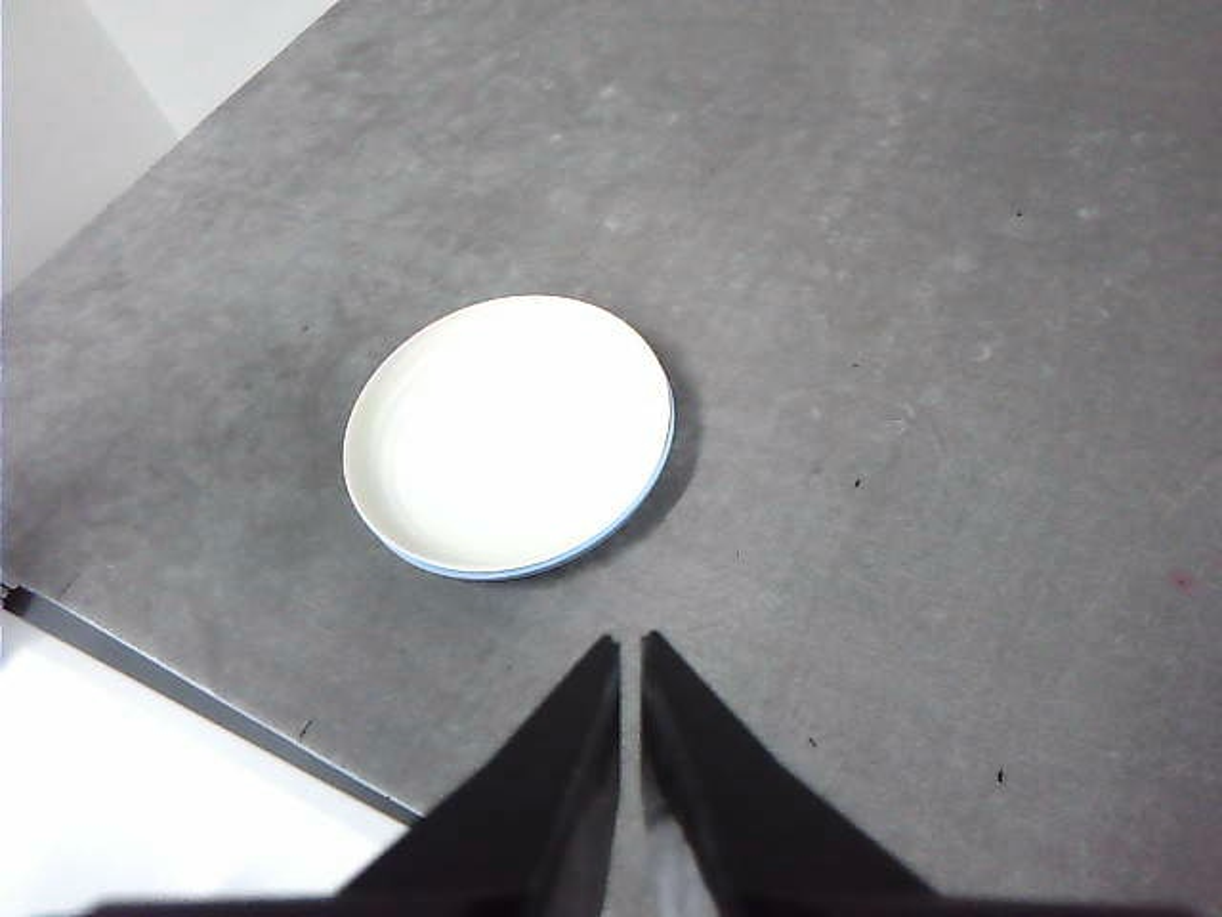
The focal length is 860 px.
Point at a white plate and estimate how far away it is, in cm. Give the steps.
Location: (506, 438)
Edges: (360, 511), (657, 363)
Size in the image = √((657 - 360)² + (511 - 363)²) = 332 px
Actual size ≈ 20.0 cm
Distance = focal length · actual size / size in the image = 860 · 20.0 / 332 = 51.8 cm
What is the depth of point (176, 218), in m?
0.787
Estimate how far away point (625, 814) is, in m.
0.408
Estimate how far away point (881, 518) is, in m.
0.466
